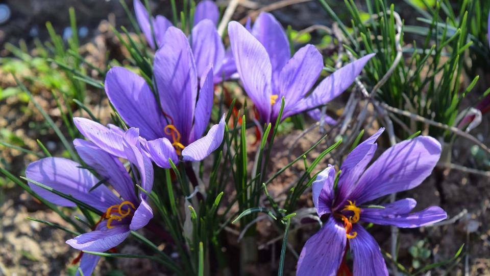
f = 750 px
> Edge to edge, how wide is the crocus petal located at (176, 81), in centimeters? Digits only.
1.5
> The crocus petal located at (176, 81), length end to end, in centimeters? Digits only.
4.3
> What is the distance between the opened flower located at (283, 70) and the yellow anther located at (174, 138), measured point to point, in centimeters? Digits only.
4.8
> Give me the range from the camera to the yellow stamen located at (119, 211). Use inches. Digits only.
10.6
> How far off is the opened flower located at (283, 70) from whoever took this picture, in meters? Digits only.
0.281
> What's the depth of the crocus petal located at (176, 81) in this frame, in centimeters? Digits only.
27.6
